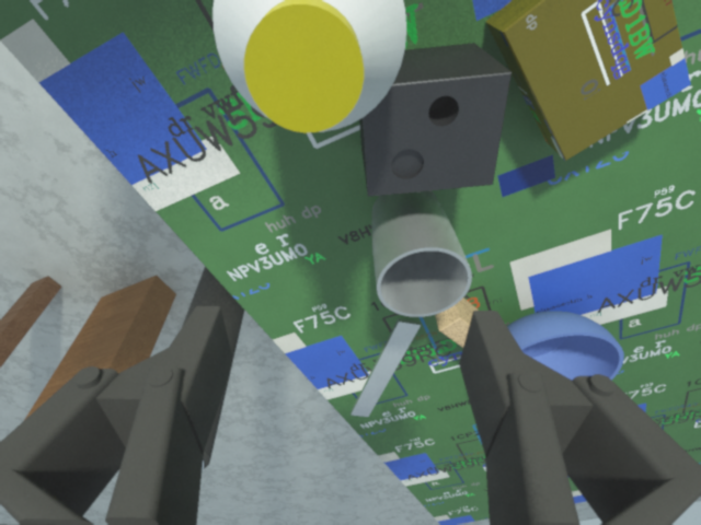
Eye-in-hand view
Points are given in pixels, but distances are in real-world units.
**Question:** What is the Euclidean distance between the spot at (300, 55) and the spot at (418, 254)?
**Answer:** 208mm.

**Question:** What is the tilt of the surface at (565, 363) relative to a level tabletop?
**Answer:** 51°.

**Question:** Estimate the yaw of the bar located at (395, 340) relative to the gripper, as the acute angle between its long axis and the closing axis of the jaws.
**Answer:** 76°.

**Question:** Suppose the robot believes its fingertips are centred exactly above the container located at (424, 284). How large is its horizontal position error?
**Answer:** 87mm.

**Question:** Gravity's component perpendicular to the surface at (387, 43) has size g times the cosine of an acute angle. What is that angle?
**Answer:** 56°.

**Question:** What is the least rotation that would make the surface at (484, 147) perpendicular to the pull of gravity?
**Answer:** 0°.

